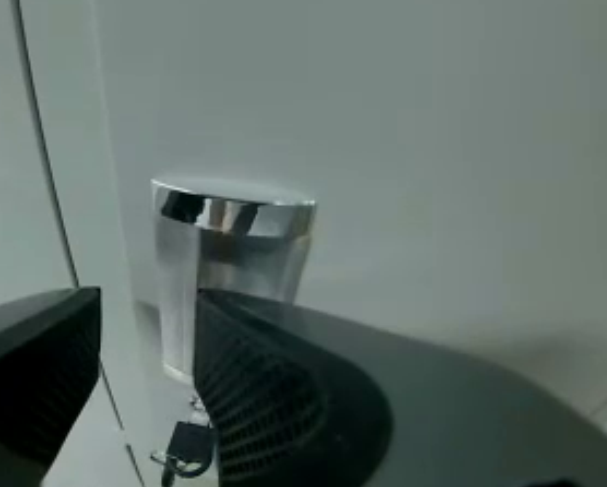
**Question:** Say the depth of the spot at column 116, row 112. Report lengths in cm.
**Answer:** Maybe 7.8 cm.

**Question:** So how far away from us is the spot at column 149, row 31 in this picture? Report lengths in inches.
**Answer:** 2.5 in.

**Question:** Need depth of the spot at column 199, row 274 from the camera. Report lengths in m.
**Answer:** It's roughly 0.117 m from the lens.

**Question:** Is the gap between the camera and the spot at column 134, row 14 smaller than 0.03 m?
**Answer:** no

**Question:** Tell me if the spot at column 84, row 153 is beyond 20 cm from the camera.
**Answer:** no

